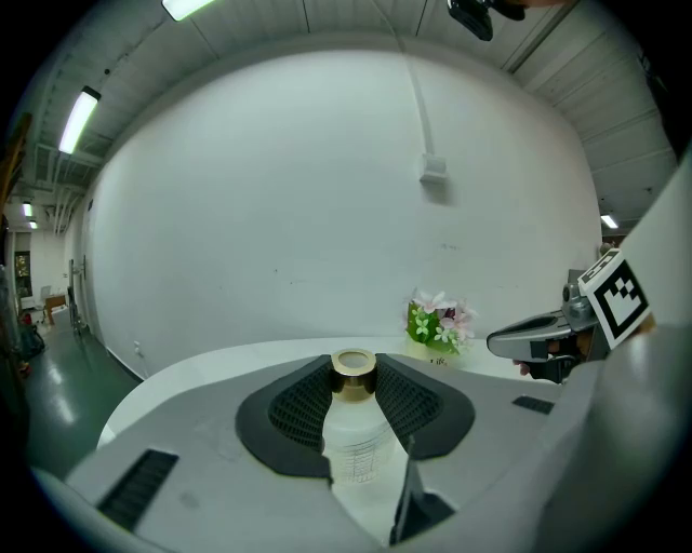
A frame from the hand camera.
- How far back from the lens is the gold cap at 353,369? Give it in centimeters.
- 9.6 centimeters
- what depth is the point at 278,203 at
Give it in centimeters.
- 49.4 centimeters
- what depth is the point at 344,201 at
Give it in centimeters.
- 49.0 centimeters
